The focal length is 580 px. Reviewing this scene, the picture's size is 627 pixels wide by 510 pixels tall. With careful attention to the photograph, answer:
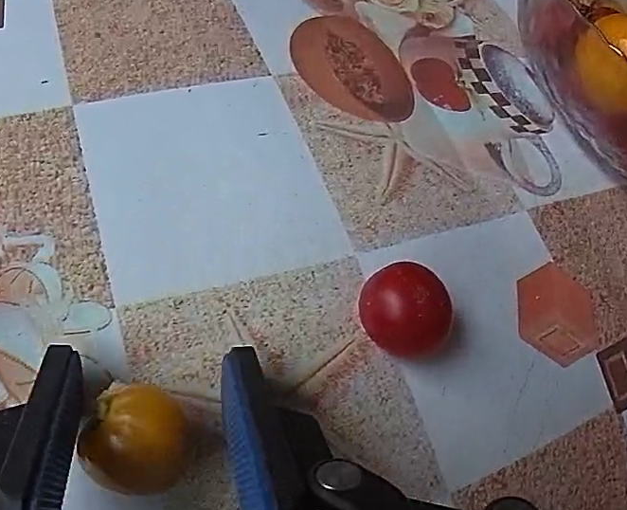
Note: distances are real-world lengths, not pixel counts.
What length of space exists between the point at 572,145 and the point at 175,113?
0.484ft

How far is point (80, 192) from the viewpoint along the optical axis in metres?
0.145

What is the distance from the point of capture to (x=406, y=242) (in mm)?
163

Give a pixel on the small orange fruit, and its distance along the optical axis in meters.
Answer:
(135, 438), 0.102 meters

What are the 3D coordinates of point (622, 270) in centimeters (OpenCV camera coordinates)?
(10.9, 0.7, 18.2)

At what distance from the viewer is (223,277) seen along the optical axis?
144 mm

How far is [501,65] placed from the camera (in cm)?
22.0

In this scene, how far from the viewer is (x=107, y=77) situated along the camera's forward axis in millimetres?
166

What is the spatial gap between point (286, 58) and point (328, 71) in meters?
0.015

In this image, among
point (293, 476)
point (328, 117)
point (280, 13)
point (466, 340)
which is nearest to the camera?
point (293, 476)

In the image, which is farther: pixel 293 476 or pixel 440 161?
pixel 440 161

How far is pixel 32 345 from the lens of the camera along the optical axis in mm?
122

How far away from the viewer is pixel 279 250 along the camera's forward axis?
0.497ft

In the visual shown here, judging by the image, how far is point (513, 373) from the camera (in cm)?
15.2

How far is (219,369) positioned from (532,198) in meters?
0.117

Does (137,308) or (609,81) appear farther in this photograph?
(609,81)

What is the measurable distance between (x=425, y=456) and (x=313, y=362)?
3.6 cm

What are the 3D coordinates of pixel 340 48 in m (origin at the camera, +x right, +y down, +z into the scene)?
(0.012, -0.071, 0.198)
